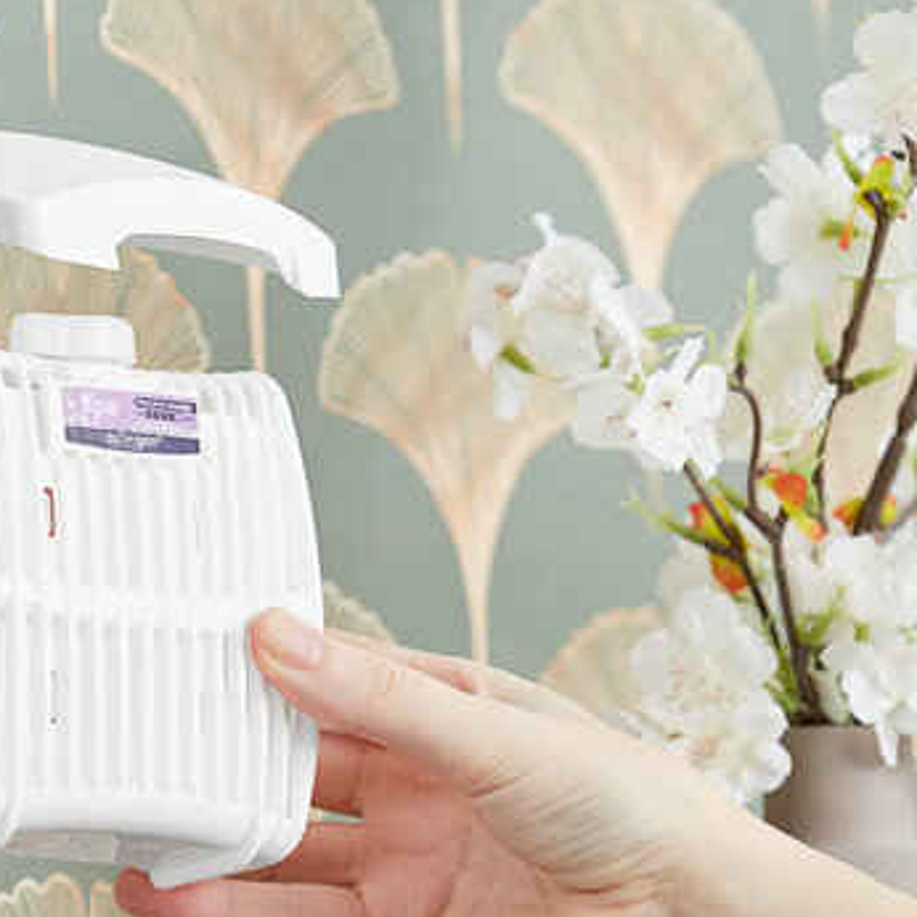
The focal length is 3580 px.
<question>What's the camera's distance to the white flower located at (714,693) in inches?</question>
<answer>Close to 35.2 inches.</answer>
<question>nearer the camera? the surface at (75,685) or the surface at (404,144)</question>
<answer>The surface at (75,685) is closer.</answer>
<question>Could you work out the distance between the white flower located at (714,693) and the surface at (75,685) in inches?</question>
<answer>Roughly 9.0 inches in a straight line.</answer>
<question>how far is it the surface at (404,144) to the surface at (544,192)
Answer in inches.</question>
<answer>The distance is about 1.8 inches.</answer>
<question>What's the z-distance of the surface at (902,600) from the camera in inches?</question>
<answer>The surface at (902,600) sits about 34.8 inches away.</answer>
<question>The surface at (544,192) is how far from the camera in inches?</question>
<answer>The depth is 39.8 inches.</answer>
